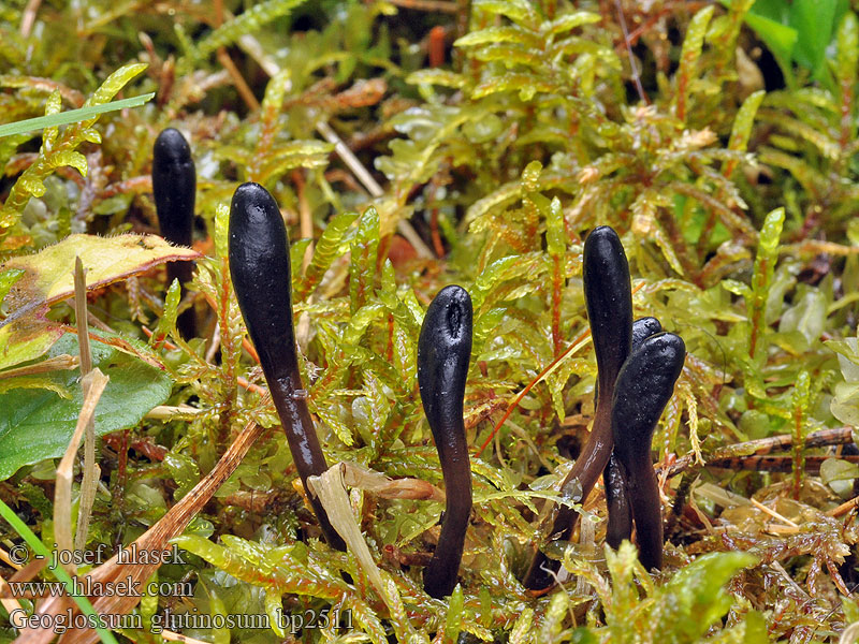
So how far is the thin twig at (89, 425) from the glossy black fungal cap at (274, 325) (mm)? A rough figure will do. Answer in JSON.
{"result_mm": 26}
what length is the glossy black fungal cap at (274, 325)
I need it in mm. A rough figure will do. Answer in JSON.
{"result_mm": 45}
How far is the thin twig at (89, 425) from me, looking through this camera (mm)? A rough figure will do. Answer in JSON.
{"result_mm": 152}
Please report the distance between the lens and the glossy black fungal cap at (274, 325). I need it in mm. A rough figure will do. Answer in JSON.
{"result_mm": 151}
